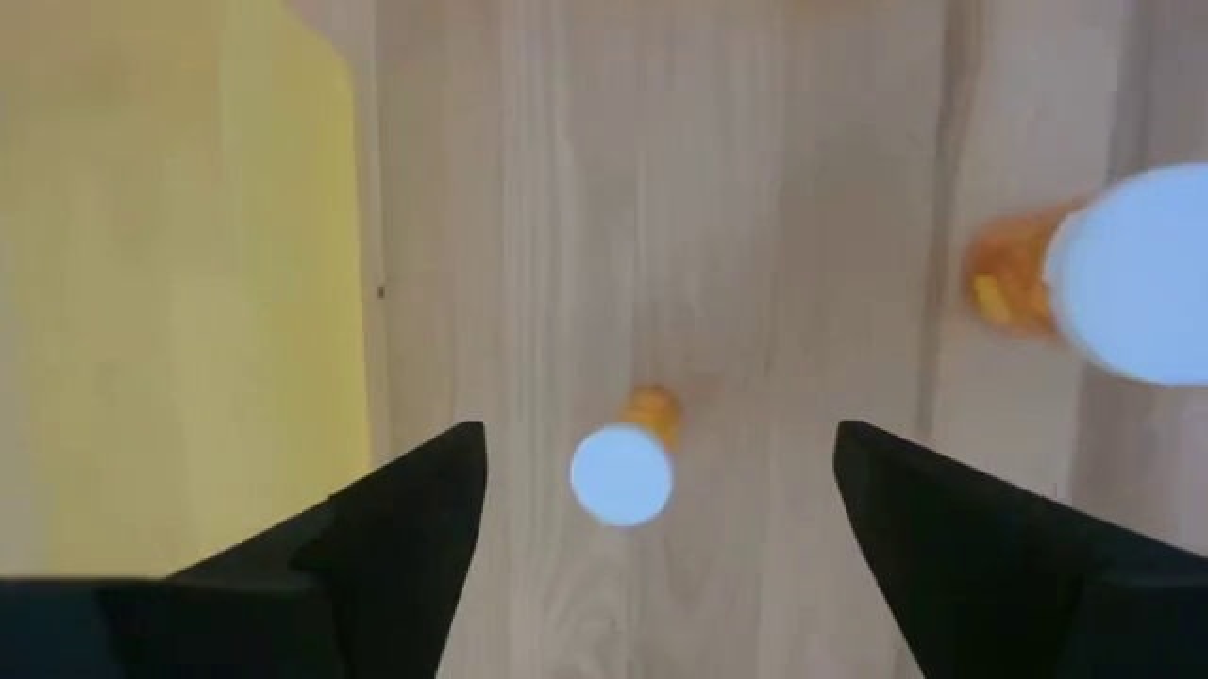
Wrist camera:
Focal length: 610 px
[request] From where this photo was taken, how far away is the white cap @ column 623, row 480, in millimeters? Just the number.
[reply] 154
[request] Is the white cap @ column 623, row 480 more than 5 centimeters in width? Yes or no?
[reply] no
